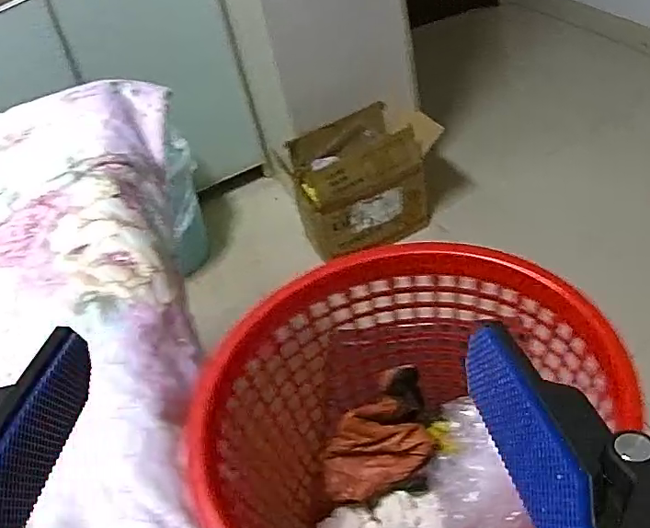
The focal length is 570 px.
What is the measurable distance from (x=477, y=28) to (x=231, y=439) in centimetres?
218.4

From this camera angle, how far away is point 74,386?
10.7cm

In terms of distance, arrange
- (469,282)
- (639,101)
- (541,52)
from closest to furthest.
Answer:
(469,282) → (639,101) → (541,52)

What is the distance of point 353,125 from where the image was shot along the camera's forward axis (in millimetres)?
1230

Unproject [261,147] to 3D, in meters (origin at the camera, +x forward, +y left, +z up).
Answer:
(1.503, 0.171, 0.313)

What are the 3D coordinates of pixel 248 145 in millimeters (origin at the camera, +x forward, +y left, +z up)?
(1485, 204, 315)

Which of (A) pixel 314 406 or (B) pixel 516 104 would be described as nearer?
(A) pixel 314 406

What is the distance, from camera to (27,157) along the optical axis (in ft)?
1.492

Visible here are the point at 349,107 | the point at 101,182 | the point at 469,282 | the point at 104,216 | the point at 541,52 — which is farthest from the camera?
the point at 541,52

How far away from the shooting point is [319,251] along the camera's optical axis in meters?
1.290

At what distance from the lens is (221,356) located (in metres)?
0.277

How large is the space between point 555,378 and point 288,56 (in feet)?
3.145

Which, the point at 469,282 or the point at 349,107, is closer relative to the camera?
the point at 469,282

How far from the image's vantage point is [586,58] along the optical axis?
175.9 centimetres

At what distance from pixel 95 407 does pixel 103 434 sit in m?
0.016

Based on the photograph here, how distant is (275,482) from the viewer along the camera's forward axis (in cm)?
31.0

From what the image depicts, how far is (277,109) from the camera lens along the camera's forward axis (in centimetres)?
123.0

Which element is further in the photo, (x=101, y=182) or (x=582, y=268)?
(x=582, y=268)

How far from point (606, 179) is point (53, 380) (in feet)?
4.732

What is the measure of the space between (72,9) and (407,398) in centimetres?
113.2

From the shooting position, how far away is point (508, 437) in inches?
3.98

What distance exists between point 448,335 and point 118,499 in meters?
0.208

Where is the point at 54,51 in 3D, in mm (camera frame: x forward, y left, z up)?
(1096, 603, 465)
